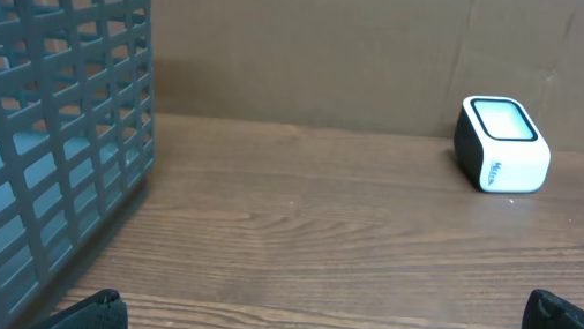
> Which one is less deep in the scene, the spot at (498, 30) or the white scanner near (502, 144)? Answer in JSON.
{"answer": "white scanner near (502, 144)"}
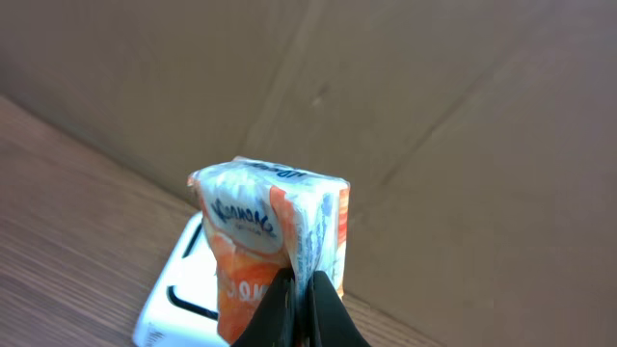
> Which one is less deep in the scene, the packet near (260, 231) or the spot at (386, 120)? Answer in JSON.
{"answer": "packet near (260, 231)"}
